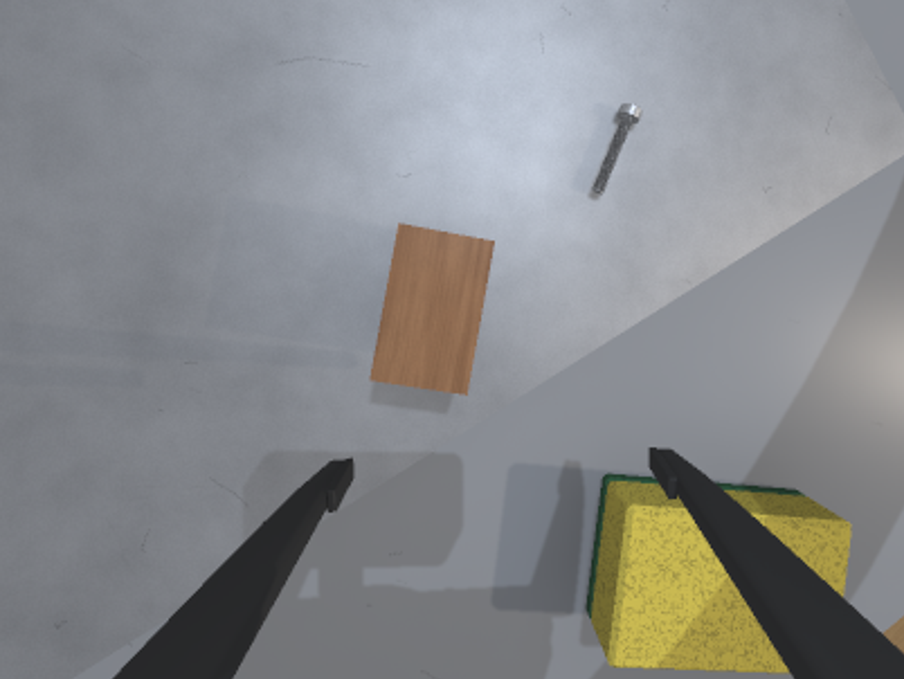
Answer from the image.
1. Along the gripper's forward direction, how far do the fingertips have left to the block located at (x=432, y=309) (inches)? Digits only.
0.8
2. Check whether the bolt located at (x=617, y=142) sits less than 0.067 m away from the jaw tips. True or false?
False.
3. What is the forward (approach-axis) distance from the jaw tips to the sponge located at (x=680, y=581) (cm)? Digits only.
3.3
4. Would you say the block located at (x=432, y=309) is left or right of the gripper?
left
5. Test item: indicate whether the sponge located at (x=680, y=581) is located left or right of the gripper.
right
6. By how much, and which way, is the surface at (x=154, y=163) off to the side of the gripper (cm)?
left: 13.0
